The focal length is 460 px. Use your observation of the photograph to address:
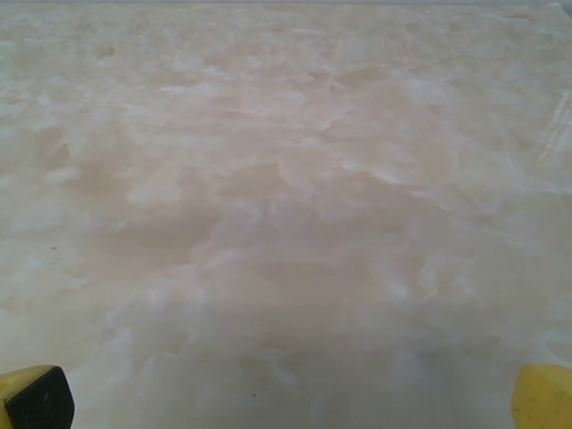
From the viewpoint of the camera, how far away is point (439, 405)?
16.5 centimetres

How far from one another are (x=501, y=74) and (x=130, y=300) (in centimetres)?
28.2

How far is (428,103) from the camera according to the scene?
0.291 metres

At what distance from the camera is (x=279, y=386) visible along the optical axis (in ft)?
0.558

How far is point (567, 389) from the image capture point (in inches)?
3.02

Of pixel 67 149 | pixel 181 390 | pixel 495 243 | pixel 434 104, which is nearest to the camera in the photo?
pixel 181 390

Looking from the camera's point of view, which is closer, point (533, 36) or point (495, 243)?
point (495, 243)

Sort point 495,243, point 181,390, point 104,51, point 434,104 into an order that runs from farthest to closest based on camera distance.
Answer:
point 104,51 → point 434,104 → point 495,243 → point 181,390

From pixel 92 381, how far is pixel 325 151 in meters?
0.164

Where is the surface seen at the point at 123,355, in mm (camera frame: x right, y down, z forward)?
(-64, 56, 178)

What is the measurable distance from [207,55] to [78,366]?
234mm

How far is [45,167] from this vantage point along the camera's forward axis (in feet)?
0.822

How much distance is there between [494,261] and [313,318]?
90 mm

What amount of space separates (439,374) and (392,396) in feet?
0.070

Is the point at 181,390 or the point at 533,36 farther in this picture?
the point at 533,36

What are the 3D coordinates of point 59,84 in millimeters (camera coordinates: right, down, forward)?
(-153, -87, 306)

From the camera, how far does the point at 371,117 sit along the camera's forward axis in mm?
282

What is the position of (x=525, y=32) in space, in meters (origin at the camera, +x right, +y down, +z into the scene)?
(0.190, -0.144, 0.356)

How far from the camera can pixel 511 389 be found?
169 mm

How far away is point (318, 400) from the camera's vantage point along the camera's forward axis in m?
0.166

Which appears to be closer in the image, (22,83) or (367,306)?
(367,306)

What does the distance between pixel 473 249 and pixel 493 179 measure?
2.11 inches

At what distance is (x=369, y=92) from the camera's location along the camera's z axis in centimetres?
29.9
